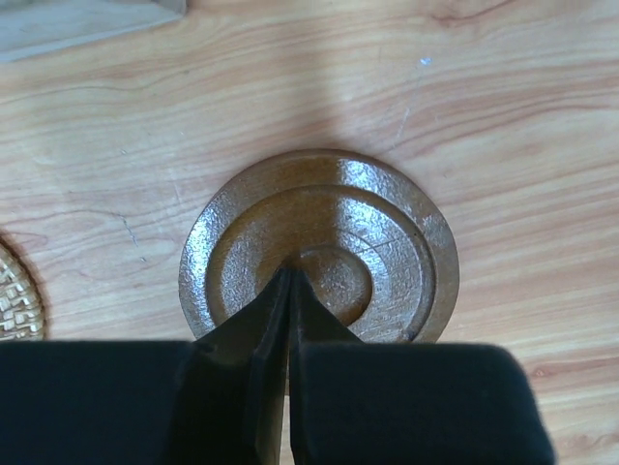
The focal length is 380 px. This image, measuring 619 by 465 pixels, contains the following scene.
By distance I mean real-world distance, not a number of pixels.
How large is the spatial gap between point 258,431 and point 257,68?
108 millimetres

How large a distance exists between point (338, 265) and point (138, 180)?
8.2 cm

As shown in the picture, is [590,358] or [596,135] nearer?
[596,135]

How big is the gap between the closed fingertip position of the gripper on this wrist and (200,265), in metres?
0.04

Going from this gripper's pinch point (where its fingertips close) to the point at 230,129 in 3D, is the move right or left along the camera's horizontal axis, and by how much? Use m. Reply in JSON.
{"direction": "left", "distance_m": 0.020}

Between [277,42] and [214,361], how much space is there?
111mm

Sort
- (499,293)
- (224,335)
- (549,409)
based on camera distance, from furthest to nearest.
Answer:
(549,409), (499,293), (224,335)

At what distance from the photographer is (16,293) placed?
0.494 feet

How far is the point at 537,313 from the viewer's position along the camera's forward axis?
0.543ft

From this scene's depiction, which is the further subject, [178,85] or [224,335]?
[178,85]

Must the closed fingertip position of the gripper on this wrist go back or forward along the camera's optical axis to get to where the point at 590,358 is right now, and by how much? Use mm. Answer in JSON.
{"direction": "forward", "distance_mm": 27}

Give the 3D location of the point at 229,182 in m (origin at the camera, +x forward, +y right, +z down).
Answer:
(0.139, -0.028, -0.017)

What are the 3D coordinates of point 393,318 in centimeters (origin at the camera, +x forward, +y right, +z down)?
(15.7, 3.6, 3.7)

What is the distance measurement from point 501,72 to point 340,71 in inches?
2.16

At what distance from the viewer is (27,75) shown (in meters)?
0.12

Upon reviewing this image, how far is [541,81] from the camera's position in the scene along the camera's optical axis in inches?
5.05

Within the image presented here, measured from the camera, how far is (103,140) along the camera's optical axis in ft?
0.44

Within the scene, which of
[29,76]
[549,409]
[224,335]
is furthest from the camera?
[549,409]

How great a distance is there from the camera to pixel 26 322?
15.6 centimetres

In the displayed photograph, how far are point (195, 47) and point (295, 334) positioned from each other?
9.7 centimetres

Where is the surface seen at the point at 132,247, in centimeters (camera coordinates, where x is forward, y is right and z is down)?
(15.0, -7.0, 0.7)

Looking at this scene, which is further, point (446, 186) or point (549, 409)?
point (549, 409)

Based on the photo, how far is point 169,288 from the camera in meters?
0.16

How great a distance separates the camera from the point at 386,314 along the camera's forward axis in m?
0.16

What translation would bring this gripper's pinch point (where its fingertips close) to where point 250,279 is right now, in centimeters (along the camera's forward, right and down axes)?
(0.3, -1.6, 0.0)

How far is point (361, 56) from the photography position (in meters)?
0.12

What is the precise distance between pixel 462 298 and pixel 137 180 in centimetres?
14.1
